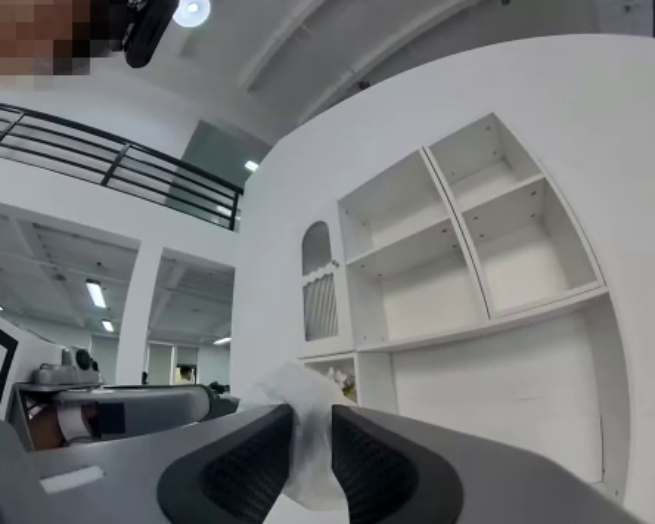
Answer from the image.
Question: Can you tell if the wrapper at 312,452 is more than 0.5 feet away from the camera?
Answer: No

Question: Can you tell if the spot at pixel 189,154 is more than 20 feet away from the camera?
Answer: No

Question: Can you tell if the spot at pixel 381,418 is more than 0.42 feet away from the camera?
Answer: No

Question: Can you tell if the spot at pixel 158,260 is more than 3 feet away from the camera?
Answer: Yes

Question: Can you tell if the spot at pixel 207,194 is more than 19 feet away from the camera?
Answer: No

